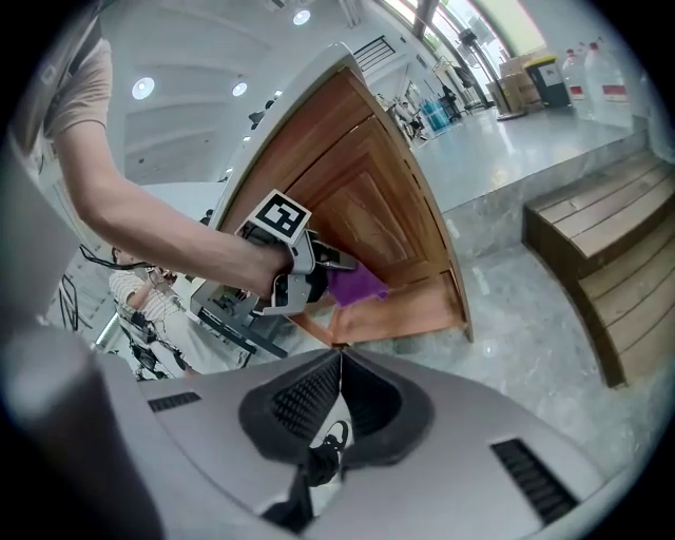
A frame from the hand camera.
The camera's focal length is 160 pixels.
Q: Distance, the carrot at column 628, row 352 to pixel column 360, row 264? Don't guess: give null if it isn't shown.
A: null
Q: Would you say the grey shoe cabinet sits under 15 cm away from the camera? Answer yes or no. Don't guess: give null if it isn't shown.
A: null
